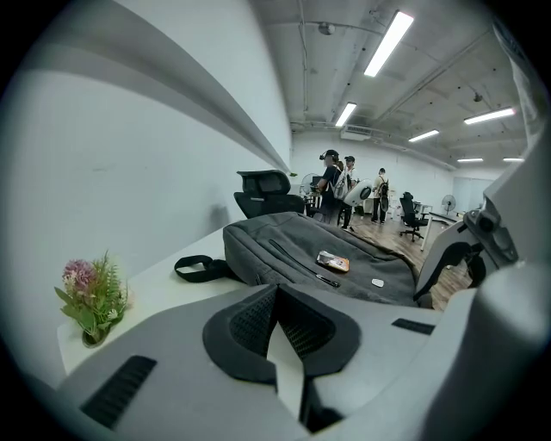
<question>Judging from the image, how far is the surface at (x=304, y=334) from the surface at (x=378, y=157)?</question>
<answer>570.4 cm</answer>
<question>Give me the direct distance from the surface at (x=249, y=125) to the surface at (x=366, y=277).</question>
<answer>126.0 cm</answer>
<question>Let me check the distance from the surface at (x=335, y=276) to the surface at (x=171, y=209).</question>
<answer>65.5 cm</answer>
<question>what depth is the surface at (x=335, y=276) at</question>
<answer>22.2 cm</answer>
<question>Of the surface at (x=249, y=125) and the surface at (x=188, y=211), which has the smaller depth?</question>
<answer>the surface at (x=188, y=211)</answer>
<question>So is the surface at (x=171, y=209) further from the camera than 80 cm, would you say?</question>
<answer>no</answer>
